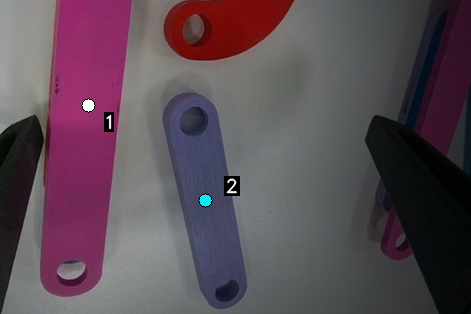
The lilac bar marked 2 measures 1.9 cm across.
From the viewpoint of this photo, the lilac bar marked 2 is 14.9 cm away.
